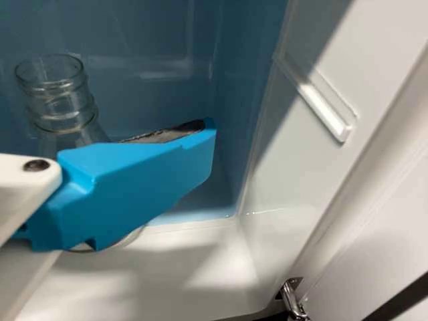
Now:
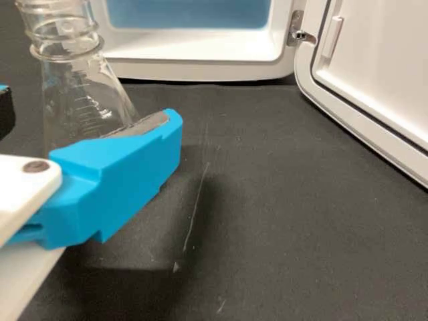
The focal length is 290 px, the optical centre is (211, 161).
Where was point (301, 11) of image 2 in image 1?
[299, 279]
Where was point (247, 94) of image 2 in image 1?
out of view
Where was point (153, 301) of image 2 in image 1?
out of view
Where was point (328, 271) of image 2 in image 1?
out of view
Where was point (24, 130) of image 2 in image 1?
out of view
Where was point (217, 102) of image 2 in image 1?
out of view
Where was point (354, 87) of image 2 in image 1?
out of view
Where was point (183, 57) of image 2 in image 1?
out of view
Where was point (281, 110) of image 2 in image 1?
out of view
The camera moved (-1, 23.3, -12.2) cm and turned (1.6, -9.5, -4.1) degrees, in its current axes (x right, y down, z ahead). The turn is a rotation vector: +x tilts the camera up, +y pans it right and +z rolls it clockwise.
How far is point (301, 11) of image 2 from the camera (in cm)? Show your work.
In image 1: (299, 279)
Lens distortion: small
With the camera's turn undone = (299, 279) rotated by (-1.6, 9.5, 4.1) degrees = (346, 305)
Shift in y = 305 - 11 = 294 px
Pixels from centre = 305 - 161 = 144 px
Depth = (focal length × move down - pixels from centre × move ahead) / shift = (290 × 23.3 - 144 × (-12.2)) / 294 = (6757 - (-1756.8)) / 294 = 8513.8 / 294 = 29.0 cm
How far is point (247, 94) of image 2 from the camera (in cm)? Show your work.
In image 1: out of view, so can't triangulate
Estimated depth ≈ 32.8 cm
